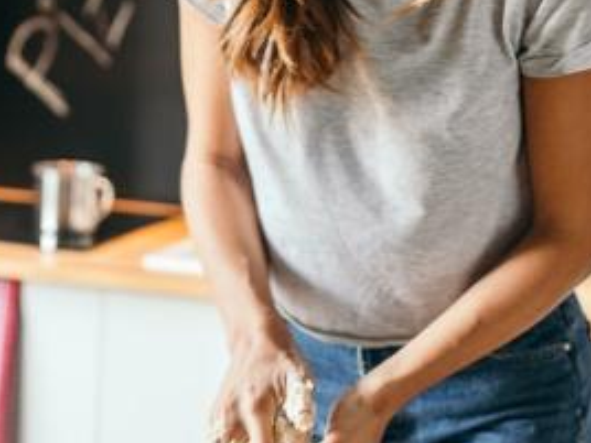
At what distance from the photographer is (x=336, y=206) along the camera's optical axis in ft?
4.84

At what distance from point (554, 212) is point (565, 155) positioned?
51mm

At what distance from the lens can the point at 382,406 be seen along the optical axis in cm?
132

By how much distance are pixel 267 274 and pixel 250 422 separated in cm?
28

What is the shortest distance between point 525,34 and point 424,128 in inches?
4.7

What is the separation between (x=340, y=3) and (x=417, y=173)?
0.17m

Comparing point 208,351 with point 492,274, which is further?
point 208,351

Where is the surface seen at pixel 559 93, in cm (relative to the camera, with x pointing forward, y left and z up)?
(138, -22, 11)

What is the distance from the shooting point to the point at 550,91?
4.56 feet

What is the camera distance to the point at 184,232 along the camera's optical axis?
8.39 ft

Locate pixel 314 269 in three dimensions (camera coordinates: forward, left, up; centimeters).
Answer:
(150, -2, -5)

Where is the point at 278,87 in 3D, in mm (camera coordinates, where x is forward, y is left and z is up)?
(1406, 15, 119)

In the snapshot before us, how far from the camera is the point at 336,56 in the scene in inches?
55.2

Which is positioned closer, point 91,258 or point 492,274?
point 492,274

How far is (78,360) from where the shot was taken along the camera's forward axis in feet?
7.49

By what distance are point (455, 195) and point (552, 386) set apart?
21 cm

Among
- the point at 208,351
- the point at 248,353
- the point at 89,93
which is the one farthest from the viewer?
the point at 89,93

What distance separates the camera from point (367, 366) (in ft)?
4.95

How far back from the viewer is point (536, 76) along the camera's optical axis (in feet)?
4.56

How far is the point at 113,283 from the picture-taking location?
222 centimetres

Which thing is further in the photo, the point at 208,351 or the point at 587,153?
the point at 208,351

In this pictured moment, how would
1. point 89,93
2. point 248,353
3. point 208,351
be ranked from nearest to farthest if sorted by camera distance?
point 248,353 < point 208,351 < point 89,93

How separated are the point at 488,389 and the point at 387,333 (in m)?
0.10
